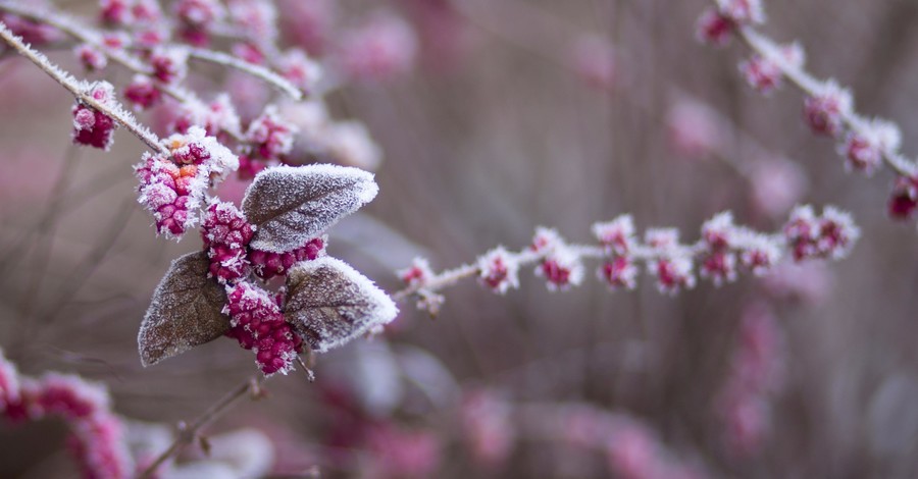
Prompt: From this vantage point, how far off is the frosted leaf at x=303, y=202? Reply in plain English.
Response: In camera coordinates, the frosted leaf at x=303, y=202 has a depth of 187 millimeters.

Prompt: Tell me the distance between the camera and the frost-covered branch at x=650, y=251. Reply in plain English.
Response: Relative to the camera, the frost-covered branch at x=650, y=251 sits at a depth of 222 millimeters.

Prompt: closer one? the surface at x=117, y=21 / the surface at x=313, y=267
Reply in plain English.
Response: Between the surface at x=117, y=21 and the surface at x=313, y=267, the one closer to the camera is the surface at x=313, y=267.

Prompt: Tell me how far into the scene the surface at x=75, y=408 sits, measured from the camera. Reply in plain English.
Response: The surface at x=75, y=408 lies at roughly 247 millimeters from the camera.

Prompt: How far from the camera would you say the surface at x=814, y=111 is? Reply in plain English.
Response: Measured from the camera, the surface at x=814, y=111 is 233 millimeters away.

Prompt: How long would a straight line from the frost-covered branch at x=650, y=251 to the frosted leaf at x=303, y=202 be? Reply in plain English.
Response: The distance from the frost-covered branch at x=650, y=251 to the frosted leaf at x=303, y=202 is 79 millimeters.

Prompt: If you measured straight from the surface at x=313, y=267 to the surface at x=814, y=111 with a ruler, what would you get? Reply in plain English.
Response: The distance of the surface at x=313, y=267 from the surface at x=814, y=111 is about 120 millimeters.

